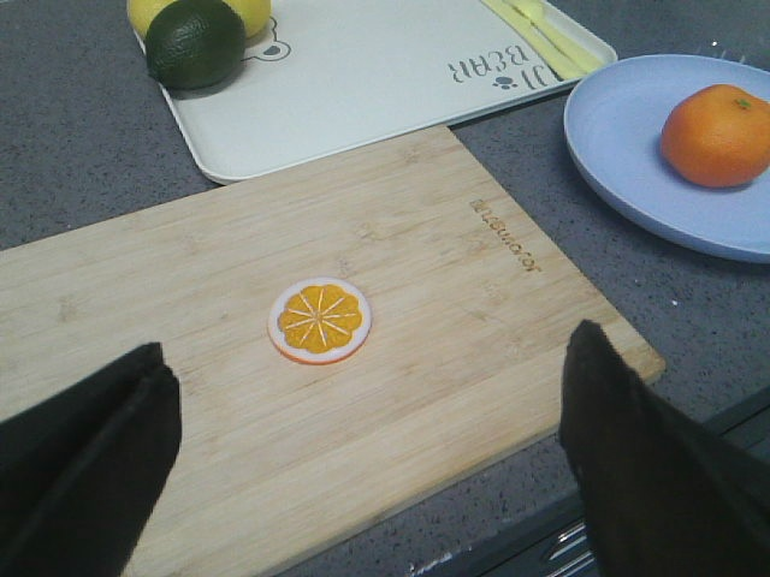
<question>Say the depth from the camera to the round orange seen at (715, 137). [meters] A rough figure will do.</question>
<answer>Approximately 0.39 m.</answer>
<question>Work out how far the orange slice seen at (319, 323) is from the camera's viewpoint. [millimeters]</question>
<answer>Close to 326 mm.</answer>
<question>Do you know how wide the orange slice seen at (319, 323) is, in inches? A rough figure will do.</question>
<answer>It's about 2 in across.</answer>
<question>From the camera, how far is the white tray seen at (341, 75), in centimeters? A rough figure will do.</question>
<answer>Estimated at 52 cm.</answer>
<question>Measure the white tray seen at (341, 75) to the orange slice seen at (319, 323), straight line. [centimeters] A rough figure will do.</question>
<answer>I'd say 28 cm.</answer>
